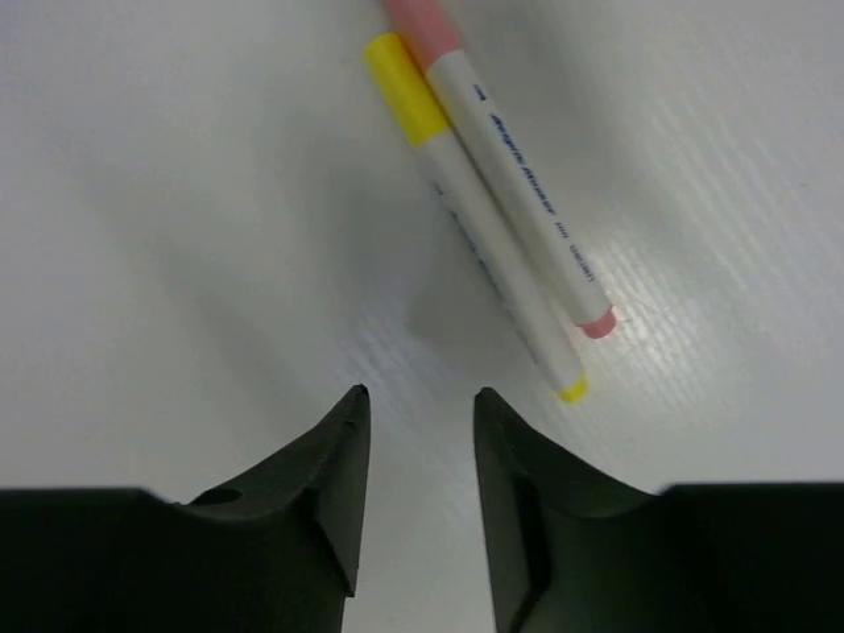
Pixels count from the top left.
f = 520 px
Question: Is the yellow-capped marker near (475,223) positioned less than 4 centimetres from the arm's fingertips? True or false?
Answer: false

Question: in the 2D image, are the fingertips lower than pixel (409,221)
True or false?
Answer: true

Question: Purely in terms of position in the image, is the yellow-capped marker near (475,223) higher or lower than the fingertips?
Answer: higher

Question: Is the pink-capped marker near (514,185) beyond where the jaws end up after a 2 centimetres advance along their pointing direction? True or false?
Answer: true

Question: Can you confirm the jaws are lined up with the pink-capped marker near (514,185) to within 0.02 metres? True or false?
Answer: false

